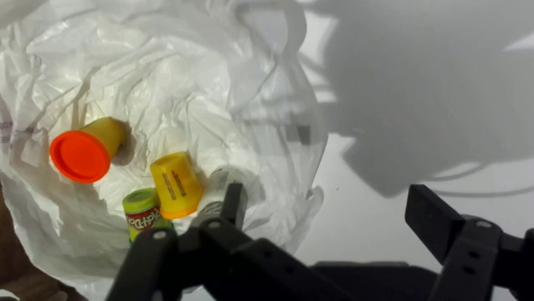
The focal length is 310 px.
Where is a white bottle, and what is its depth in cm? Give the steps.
Location: (227, 176)
Edges: (197, 213), (236, 169)
Size in the image = sqrt((236 - 197)^2 + (213 - 169)^2) = 59 px
Actual size: about 6.1 cm
Depth = focal length * actual size / size in the image = 310 * 6.1 / 59 = 32.1 cm
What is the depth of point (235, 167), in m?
0.328
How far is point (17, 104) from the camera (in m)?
0.268
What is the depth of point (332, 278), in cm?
8.7
